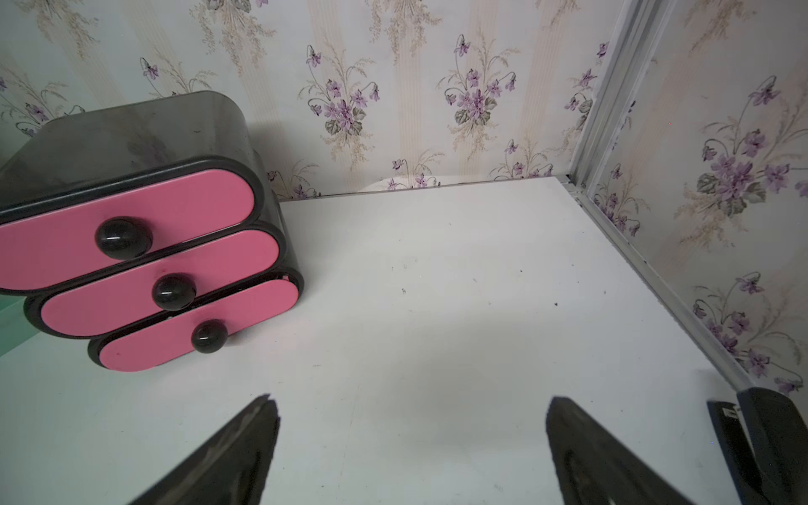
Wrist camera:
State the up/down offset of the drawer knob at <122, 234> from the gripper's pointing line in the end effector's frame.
up 8 mm
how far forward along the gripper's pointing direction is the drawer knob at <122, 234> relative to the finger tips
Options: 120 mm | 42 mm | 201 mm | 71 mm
120 mm
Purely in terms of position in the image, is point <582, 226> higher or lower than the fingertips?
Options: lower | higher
higher
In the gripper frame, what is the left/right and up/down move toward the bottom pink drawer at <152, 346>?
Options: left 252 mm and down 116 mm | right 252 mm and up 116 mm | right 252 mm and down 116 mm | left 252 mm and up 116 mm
left 252 mm and down 116 mm
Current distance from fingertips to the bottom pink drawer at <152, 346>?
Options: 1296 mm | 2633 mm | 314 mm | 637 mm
314 mm
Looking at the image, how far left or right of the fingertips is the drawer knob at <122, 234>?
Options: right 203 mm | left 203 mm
left 203 mm
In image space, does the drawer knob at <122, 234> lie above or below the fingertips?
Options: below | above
above
